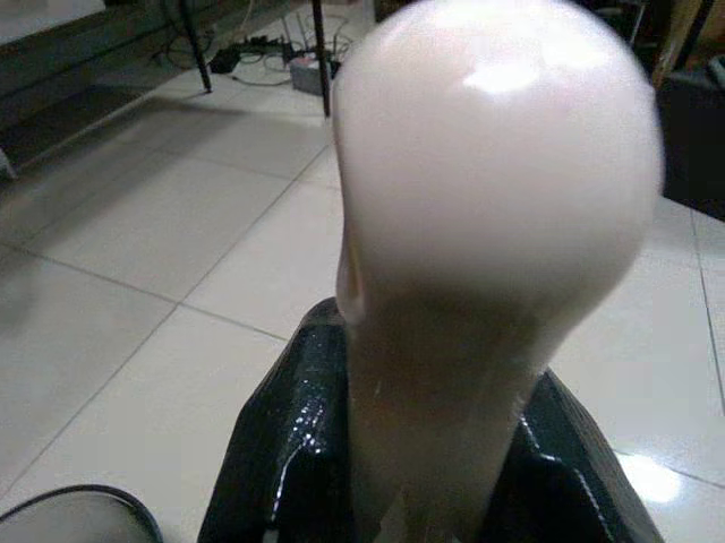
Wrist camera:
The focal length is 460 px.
**Question:** Camera distance of pixel (x=382, y=522)?
a. 6.2 centimetres b. 11.7 centimetres c. 22.0 centimetres
**Answer:** a

**Question:** what is distance of pixel (x=688, y=332) to the camera
a. 85.2 centimetres b. 60.7 centimetres
**Answer:** a

**Question:** From this vantage point, how far off is pixel (x=665, y=355)?
a. 587.4 centimetres b. 158.4 centimetres c. 82.3 centimetres d. 305.0 centimetres
**Answer:** c

**Question:** Is pixel (x=85, y=363) or is pixel (x=357, y=462) the farther one from the camera?
a. pixel (x=357, y=462) b. pixel (x=85, y=363)
**Answer:** b

**Question:** How far into the scene is pixel (x=308, y=352), counting from the camera?
a. 1.5 centimetres b. 6.3 centimetres c. 0.7 centimetres d. 3.1 centimetres
**Answer:** b

**Question:** What distance is pixel (x=66, y=417) from the camera at?
a. 80.1 centimetres b. 48.9 centimetres
**Answer:** a

**Question:** need distance pixel (x=85, y=363) to pixel (x=357, y=462)
a. 209.7 centimetres b. 97.7 centimetres c. 21.2 centimetres d. 45.5 centimetres
**Answer:** b

